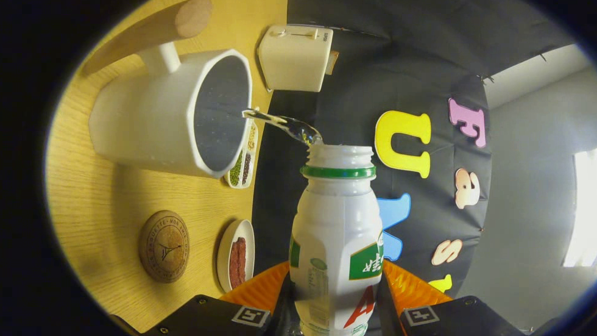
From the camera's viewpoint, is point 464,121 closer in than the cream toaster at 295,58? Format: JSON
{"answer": false}

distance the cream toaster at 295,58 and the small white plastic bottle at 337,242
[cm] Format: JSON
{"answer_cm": 46.8}

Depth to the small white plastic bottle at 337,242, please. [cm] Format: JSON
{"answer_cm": 8.5}

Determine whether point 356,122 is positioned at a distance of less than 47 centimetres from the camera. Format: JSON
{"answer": false}

